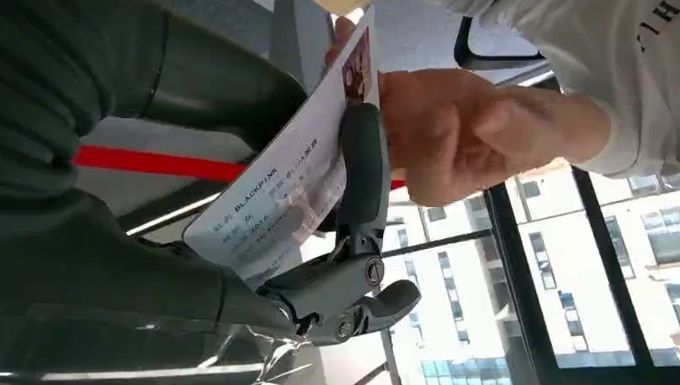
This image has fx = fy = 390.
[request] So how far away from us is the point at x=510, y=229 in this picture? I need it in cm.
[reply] 294.1
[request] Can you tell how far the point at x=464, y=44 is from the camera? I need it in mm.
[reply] 1000
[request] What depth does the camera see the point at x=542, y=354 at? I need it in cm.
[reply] 274.5
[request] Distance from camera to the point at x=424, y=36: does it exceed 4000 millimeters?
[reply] No
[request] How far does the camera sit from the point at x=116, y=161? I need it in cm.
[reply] 79.7
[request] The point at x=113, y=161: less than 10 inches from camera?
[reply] No
